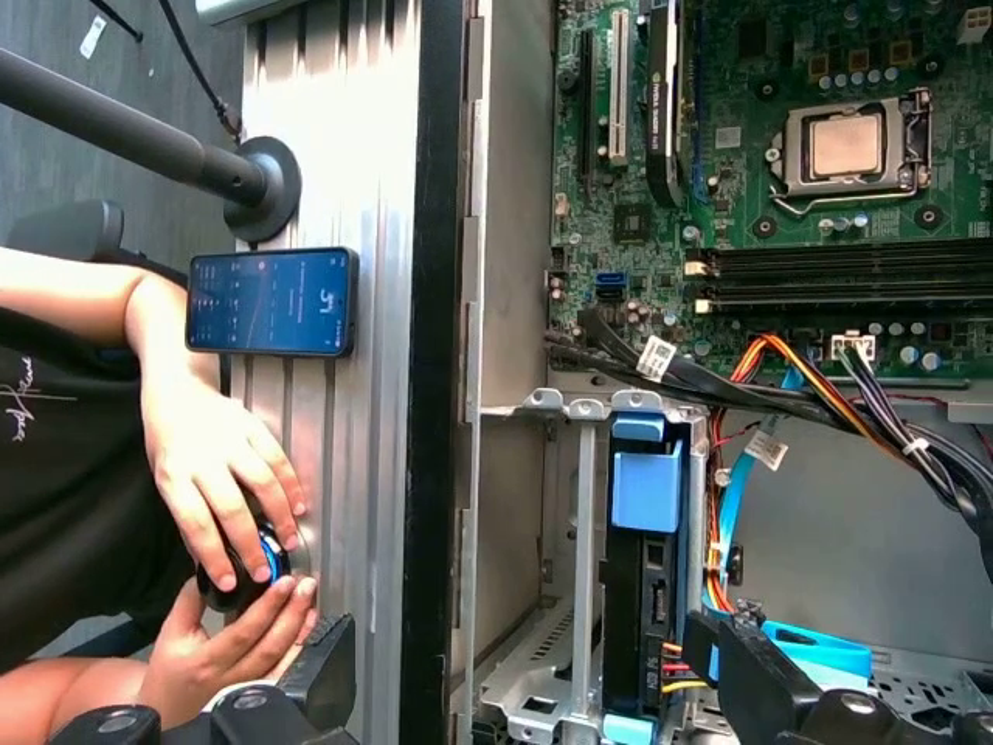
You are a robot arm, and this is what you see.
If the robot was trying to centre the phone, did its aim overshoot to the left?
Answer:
no
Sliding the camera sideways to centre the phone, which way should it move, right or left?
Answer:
left
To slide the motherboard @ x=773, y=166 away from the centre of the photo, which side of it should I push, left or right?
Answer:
left
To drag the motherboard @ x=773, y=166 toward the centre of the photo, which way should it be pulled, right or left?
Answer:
left
